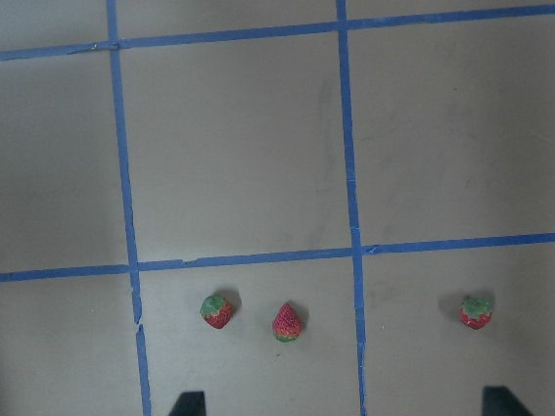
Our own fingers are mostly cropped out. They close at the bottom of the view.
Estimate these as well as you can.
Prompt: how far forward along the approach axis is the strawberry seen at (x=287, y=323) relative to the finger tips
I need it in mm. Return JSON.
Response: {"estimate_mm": 307}

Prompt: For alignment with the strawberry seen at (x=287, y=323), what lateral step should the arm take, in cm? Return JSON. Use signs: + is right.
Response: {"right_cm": -4}

